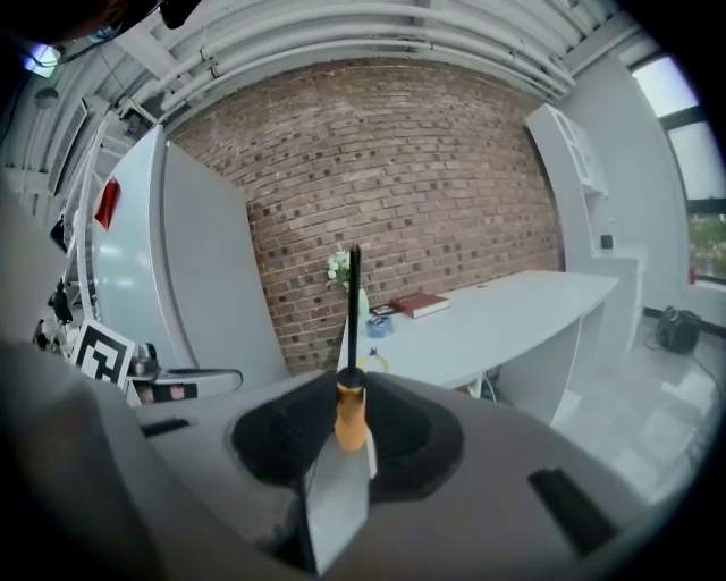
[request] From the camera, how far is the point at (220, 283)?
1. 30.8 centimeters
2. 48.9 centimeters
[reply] 2
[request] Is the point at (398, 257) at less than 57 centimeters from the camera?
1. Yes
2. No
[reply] 2
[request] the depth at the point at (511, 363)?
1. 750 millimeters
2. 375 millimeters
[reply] 1
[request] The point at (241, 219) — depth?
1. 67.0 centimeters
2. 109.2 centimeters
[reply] 1
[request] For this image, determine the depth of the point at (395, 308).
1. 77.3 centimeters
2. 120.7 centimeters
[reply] 1
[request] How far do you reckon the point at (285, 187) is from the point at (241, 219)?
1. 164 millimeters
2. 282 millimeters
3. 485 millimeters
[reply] 2
